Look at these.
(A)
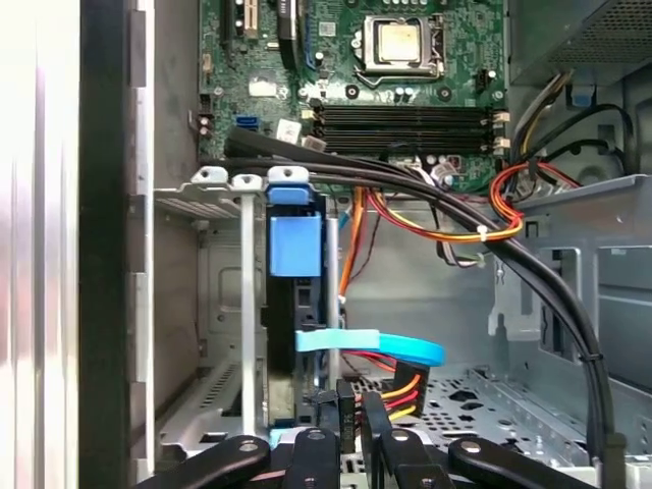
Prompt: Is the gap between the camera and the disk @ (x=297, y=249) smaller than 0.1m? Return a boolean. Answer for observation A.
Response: False

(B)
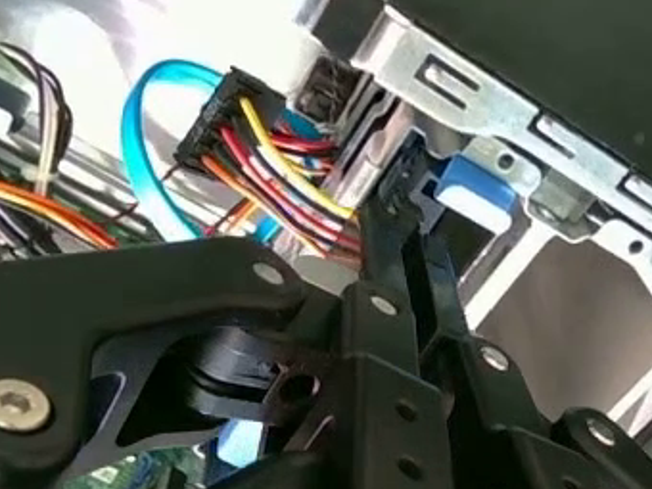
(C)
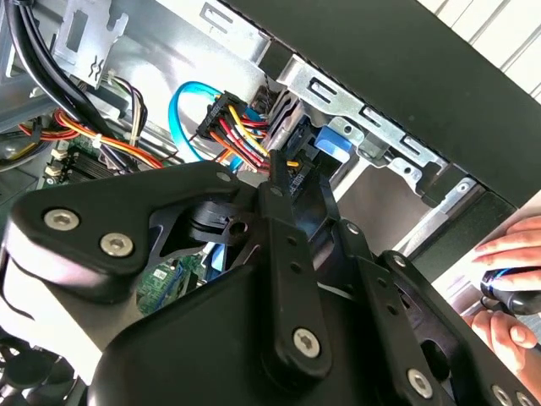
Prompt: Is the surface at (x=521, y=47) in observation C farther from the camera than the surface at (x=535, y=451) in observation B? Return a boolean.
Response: True

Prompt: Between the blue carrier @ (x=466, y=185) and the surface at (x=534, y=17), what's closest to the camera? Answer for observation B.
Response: The surface at (x=534, y=17).

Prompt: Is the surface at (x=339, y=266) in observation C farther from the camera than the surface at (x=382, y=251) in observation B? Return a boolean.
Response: False

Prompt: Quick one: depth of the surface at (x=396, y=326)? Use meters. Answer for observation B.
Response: ~0.118m.

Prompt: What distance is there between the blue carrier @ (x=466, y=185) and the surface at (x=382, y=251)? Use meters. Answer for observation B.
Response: ~0.025m.

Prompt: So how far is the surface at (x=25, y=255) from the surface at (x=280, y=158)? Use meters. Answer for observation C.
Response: ~0.101m.

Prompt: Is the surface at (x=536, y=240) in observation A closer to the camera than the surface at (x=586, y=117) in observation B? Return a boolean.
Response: False

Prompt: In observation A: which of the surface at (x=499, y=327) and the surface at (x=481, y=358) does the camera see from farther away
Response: The surface at (x=481, y=358).

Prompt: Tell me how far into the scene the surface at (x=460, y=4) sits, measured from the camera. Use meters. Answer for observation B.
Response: ~0.132m.

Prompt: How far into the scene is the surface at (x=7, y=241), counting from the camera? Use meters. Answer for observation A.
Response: ~0.324m.

